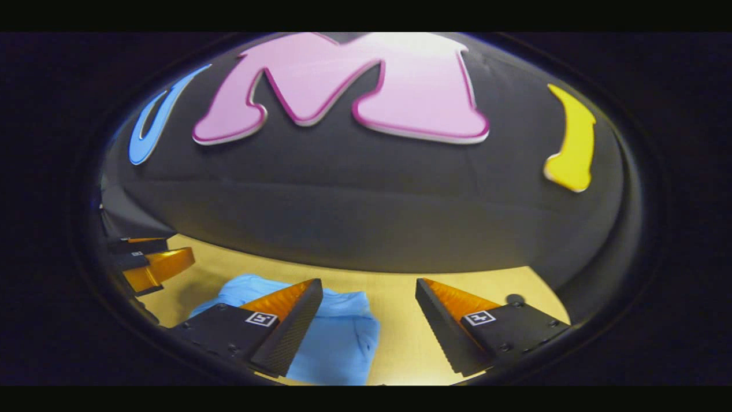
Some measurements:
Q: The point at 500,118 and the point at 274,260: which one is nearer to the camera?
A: The point at 500,118 is nearer.
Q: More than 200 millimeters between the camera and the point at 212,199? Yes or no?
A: yes
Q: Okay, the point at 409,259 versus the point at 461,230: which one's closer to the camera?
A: The point at 461,230 is nearer.
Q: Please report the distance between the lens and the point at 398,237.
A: Maybe 280 millimeters.
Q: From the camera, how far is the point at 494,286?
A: Estimated at 323 millimeters.
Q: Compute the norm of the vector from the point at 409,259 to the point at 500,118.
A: Around 298 millimeters, point to point.
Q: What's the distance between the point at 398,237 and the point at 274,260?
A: Roughly 305 millimeters.
